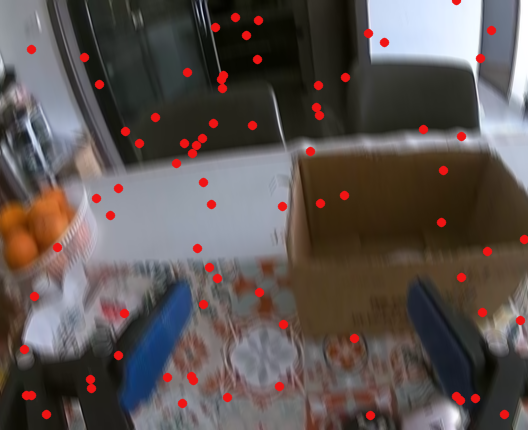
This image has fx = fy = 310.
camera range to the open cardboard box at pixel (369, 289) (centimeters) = 23.0
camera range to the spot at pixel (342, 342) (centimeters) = 31.1
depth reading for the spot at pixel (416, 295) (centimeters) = 9.9
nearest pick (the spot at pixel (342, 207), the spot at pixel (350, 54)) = spot at pixel (342, 207)
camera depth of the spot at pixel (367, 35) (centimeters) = 111.3
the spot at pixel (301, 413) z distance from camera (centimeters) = 26.2
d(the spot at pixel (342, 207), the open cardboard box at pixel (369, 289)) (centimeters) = 14.7
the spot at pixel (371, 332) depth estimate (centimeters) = 29.5
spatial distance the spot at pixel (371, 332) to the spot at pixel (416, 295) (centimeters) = 22.6
